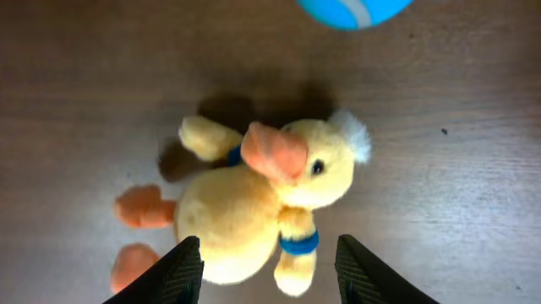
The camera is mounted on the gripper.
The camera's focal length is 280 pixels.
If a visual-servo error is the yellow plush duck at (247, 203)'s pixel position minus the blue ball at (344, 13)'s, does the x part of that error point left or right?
left
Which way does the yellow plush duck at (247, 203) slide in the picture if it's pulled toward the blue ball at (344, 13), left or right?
right
